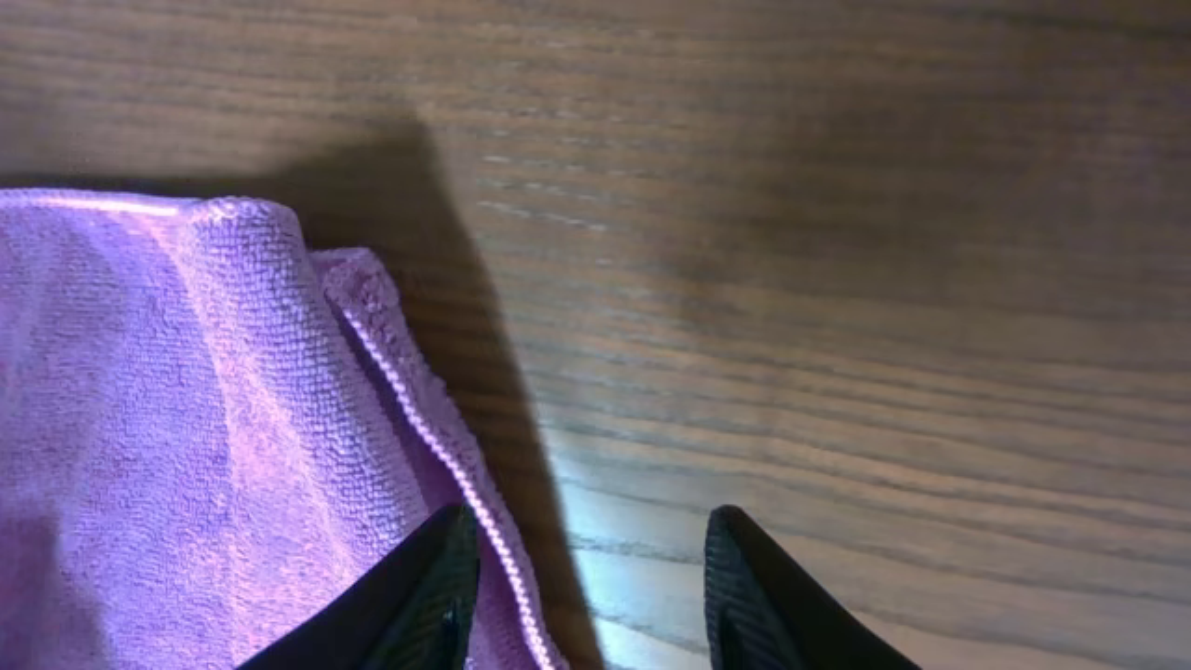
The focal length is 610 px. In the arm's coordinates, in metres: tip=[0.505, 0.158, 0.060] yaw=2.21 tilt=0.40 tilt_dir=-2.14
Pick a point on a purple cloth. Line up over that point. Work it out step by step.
Purple cloth: at (237, 443)
Spot straight below the gripper: (628, 448)
Offset right in the picture ≈ -0.116 m
Offset up in the picture ≈ -0.003 m
Picture right, in the arm's axes = (cos(yaw), sin(yaw)) = (cos(2.21), sin(2.21)) = (-0.597, 0.803)
Picture up, in the arm's axes = (-sin(yaw), cos(yaw)) = (-0.803, -0.597)
Move = offset right × picture right + offset up × picture up = -0.116 × (-0.597, 0.803) + (-0.003) × (-0.803, -0.597) = (0.072, -0.091) m
Goal = tip + move = (0.505, 0.158) + (0.072, -0.091) = (0.577, 0.067) m
Length of the move = √(0.072² + (-0.091)²) = 0.116 m
Lined up before the move (within 0.02 m)? 0.116 ≥ 0.02, so no
